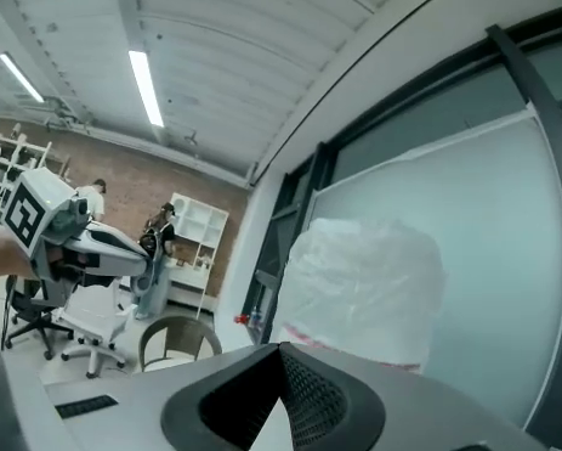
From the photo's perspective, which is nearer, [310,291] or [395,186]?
[310,291]

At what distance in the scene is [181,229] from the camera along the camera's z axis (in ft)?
9.914

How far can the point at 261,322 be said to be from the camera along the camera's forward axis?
2038 mm

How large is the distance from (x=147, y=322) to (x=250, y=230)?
195.7 centimetres

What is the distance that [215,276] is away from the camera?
3.351 metres

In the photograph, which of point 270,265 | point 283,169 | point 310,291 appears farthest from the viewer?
point 283,169

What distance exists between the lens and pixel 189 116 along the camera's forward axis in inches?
96.07

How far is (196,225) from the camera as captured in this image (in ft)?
10.254

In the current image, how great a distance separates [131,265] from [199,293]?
348.8 centimetres

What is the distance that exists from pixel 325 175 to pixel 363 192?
29.96 inches

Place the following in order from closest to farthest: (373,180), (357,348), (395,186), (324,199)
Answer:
(357,348), (395,186), (373,180), (324,199)

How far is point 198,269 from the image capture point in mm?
3042

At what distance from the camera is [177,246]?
3052 mm

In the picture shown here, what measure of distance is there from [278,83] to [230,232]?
2.644 m

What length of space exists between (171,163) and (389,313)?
13.269 ft

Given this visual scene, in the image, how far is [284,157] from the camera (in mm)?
2501

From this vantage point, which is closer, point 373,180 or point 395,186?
point 395,186

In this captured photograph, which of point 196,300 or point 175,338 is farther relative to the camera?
point 196,300

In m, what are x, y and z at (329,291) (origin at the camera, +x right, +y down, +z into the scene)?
(0.054, 0.072, 0.190)

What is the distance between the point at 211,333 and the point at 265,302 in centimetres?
107.7

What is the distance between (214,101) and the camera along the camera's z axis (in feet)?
6.835

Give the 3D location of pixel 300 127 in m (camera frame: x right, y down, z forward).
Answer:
(0.202, -1.065, 1.887)

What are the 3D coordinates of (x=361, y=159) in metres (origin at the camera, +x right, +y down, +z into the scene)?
(0.669, -0.567, 1.456)
